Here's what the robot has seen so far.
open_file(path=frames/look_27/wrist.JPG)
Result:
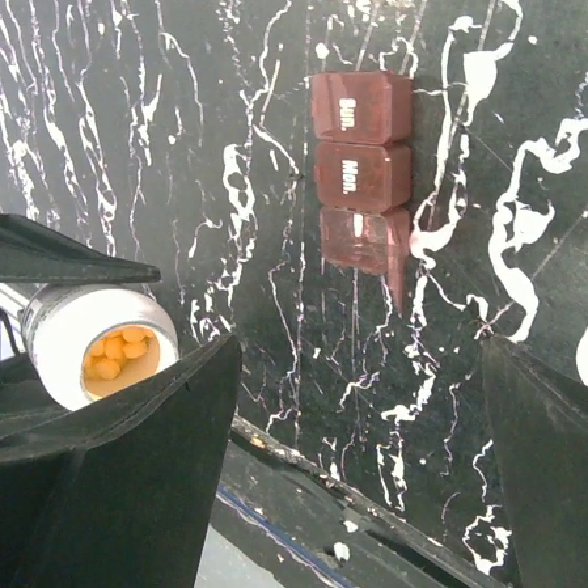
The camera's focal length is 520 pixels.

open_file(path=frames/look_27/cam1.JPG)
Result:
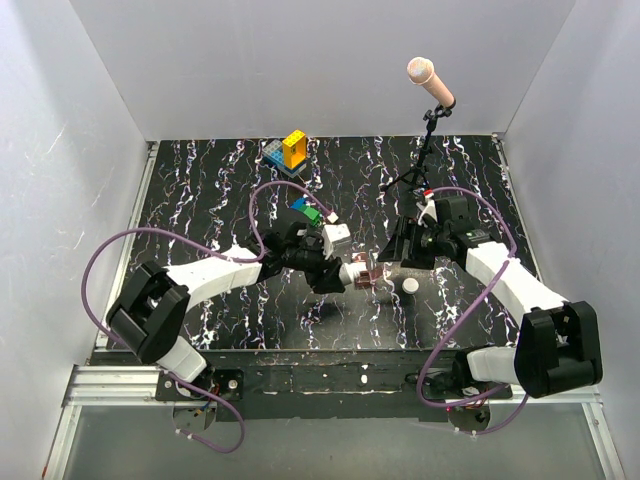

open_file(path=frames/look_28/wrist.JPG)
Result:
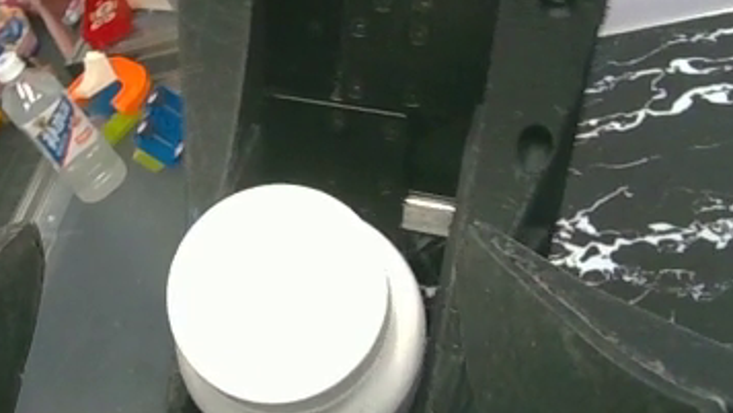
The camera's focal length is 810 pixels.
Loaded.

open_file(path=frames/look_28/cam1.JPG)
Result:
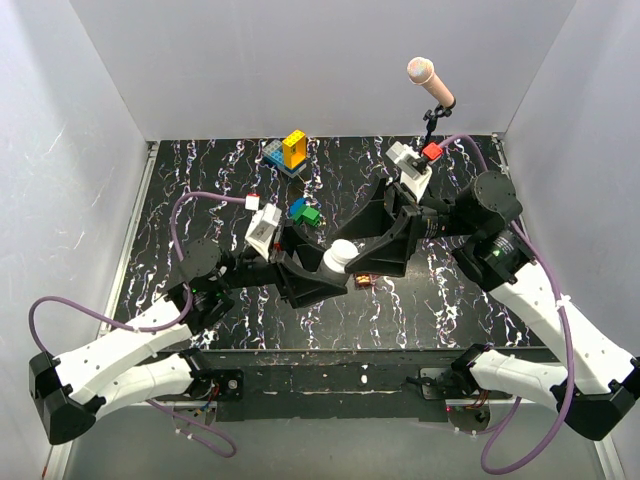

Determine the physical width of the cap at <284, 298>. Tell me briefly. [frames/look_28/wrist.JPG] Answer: Maybe 1.5 inches.
